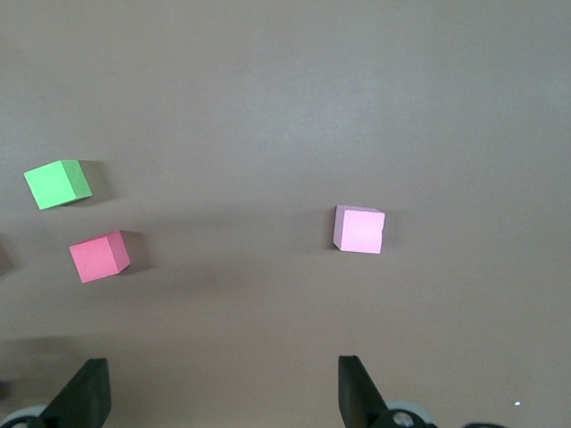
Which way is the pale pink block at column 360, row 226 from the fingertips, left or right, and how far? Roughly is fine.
17 cm to the right or so.
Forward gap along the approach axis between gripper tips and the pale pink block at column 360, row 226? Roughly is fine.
Around 41 cm to go.
